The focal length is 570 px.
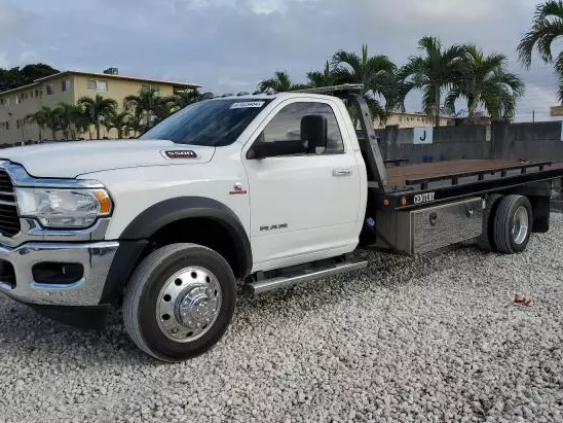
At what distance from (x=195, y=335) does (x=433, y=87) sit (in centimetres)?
1514

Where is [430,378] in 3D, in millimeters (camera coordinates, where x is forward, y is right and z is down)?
(3830, 1010, 1125)

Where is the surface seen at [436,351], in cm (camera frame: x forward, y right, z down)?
(428, 117, 105)

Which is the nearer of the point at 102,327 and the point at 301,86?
the point at 102,327

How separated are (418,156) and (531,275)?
9587 mm

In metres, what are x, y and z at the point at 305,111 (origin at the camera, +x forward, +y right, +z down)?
(5.11, 0.22, -0.90)

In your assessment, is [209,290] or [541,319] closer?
[209,290]

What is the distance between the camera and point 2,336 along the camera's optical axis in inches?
183

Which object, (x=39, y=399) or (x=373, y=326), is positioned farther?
(x=373, y=326)

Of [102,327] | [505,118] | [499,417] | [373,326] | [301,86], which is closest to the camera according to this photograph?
[499,417]

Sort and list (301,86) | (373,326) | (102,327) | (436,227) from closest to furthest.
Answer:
(102,327)
(373,326)
(436,227)
(301,86)

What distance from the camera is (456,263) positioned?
7.01 metres

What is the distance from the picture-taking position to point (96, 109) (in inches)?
1676

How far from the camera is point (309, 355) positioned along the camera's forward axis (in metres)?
4.23

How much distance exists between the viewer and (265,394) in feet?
11.9

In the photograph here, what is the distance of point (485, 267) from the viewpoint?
269 inches

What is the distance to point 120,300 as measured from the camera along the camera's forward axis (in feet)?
14.0

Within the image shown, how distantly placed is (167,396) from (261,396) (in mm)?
597

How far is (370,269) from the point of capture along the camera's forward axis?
6.73m

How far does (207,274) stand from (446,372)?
181cm

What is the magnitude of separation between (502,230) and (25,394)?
5.80m

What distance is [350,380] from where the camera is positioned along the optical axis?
3.81 m

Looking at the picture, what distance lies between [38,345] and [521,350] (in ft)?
12.3
